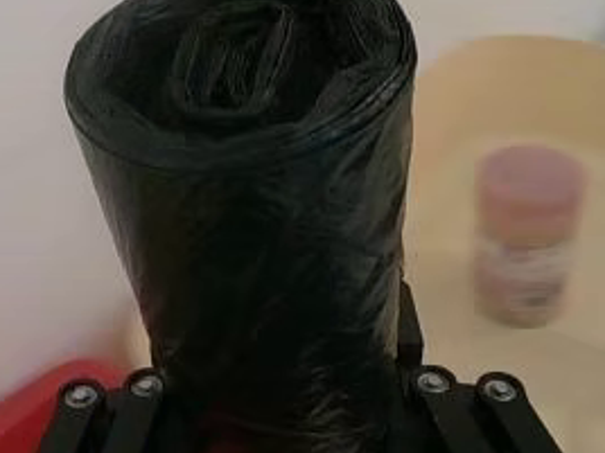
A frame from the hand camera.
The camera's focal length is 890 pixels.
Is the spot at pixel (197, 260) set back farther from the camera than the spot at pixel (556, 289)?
Nope
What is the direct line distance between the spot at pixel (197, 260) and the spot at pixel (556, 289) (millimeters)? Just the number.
371
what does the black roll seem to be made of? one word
plastic
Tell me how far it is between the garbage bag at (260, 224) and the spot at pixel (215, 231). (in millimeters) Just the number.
6
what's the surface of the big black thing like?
shiny and wrinkled
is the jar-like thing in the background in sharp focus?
no, it's blurry
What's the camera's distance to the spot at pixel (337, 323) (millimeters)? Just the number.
131
